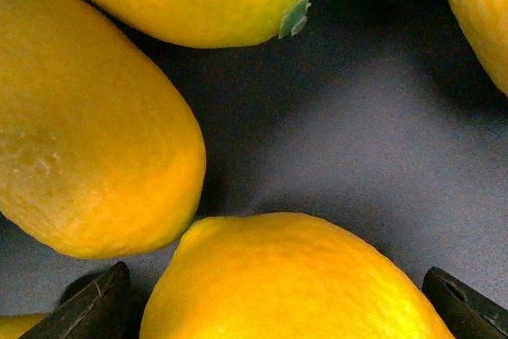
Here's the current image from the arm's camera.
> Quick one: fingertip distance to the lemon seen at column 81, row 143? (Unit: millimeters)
60 mm
